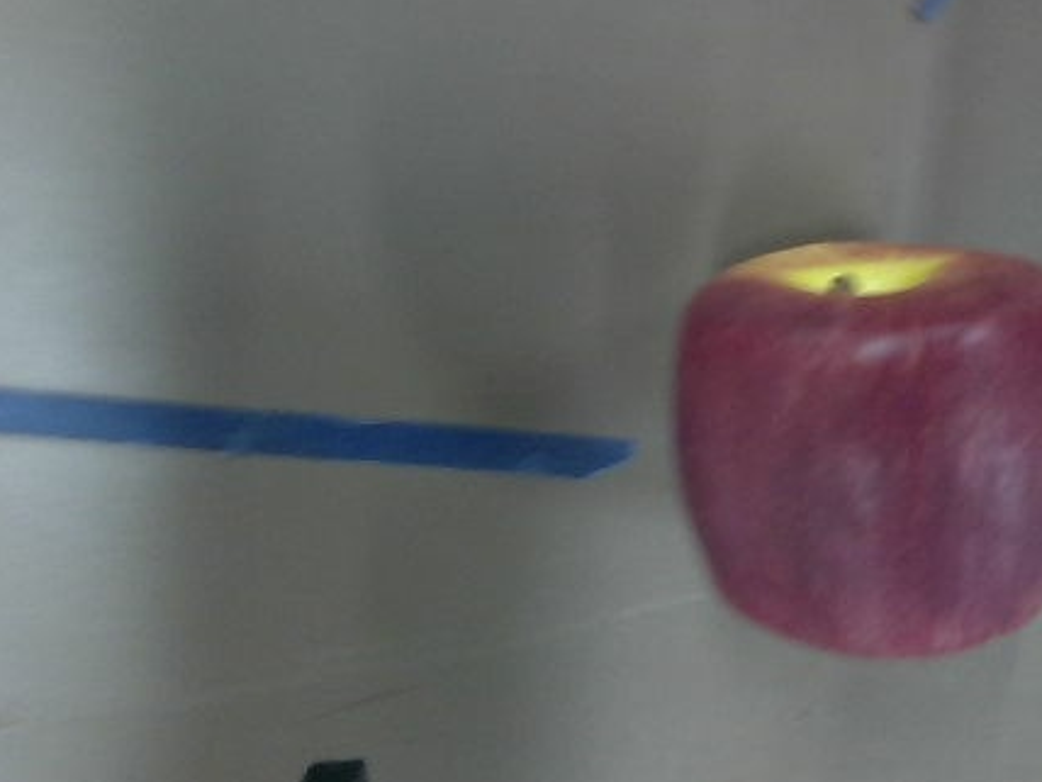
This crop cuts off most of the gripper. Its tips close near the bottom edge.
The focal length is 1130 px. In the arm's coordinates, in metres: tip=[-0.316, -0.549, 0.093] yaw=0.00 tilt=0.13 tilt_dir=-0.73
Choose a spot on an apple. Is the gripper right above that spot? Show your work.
Apple: pixel (882, 395)
Spot straight below the gripper: (637, 547)
Offset right in the image ≈ 0.034 m
Offset up in the image ≈ 0.048 m
Image right, in the arm's axes = (cos(yaw), sin(yaw)) = (cos(0.00), sin(0.00)) = (1.000, 0.000)
Image up, in the arm's axes = (-sin(yaw), cos(yaw)) = (0.000, 1.000)
Move = offset right × image right + offset up × image up = 0.034 × (1.000, 0.000) + 0.048 × (0.000, 1.000) = (0.034, 0.048) m
Target = tip + move = (-0.316, -0.549) + (0.034, 0.048) = (-0.282, -0.501) m
Length of the move = √(0.034² + 0.048²) = 0.059 m
Lined up (within 0.02 m)? 0.059 ≥ 0.02, so no
